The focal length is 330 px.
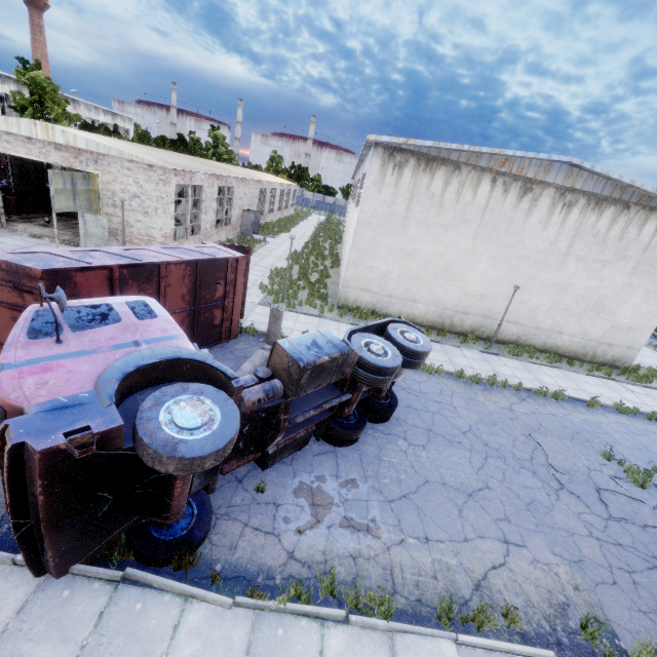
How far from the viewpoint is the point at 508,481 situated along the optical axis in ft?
27.2

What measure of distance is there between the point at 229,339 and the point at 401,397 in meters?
6.35

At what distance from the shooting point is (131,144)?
2094cm

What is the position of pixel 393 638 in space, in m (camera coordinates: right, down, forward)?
(0.94, 4.48, 4.75)

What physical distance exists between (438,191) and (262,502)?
14516 mm

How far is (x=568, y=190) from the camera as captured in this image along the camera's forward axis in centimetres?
1484

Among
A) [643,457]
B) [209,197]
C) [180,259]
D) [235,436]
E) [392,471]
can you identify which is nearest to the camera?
[235,436]

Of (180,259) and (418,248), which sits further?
(418,248)

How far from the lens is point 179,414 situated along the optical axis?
420cm

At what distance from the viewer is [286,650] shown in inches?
175

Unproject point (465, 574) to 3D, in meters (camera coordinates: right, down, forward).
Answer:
(2.47, 4.43, 5.91)

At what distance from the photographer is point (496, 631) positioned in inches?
203

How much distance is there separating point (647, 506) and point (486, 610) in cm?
650

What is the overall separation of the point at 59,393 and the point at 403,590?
5.90 meters

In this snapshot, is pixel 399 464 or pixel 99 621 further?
pixel 399 464

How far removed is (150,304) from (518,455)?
10.1 metres

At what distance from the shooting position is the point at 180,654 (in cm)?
420

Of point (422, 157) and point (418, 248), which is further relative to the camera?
point (418, 248)

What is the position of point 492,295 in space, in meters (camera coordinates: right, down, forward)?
(8.40, -1.71, 16.84)

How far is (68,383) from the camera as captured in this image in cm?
398

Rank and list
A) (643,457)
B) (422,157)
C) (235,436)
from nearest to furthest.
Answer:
(235,436)
(643,457)
(422,157)

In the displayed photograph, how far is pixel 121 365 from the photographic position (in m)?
4.40

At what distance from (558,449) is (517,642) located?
644 centimetres
